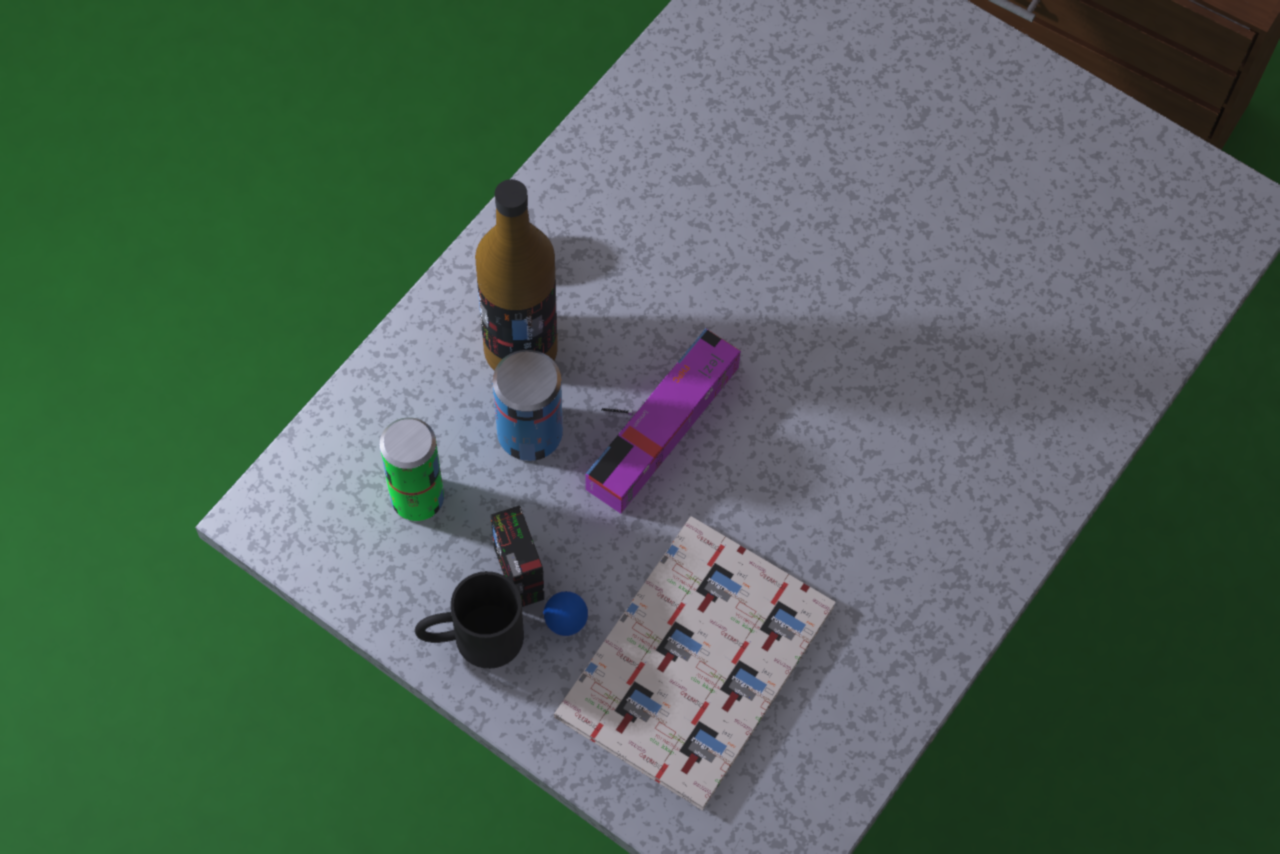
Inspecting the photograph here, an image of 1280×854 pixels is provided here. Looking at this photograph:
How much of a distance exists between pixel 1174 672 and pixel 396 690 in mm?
977

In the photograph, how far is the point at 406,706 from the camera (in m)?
2.776

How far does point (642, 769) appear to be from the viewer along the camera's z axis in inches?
82.69

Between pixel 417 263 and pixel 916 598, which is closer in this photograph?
pixel 916 598

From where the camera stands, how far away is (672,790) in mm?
2095

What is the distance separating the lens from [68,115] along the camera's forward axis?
10.306ft

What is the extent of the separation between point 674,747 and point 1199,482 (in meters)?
1.109

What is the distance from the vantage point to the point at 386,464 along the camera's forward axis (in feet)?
6.911

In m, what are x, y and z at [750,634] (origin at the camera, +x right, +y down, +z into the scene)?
(0.106, 0.200, 2.151)

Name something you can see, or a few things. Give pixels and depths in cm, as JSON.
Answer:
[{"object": "box", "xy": [518, 554], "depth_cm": 210.5}, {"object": "can", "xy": [412, 468], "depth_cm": 209.3}]

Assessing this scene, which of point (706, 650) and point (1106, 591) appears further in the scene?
point (1106, 591)

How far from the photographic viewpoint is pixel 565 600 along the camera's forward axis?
6.991 ft

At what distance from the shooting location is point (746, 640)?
7.047ft

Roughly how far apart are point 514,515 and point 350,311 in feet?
3.160

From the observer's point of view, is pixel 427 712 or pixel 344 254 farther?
pixel 344 254

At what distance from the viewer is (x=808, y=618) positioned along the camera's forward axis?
215.9 cm

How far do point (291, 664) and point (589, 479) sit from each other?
75.5cm

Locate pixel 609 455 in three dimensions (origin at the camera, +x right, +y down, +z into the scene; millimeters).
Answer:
(-30, 28, 2201)
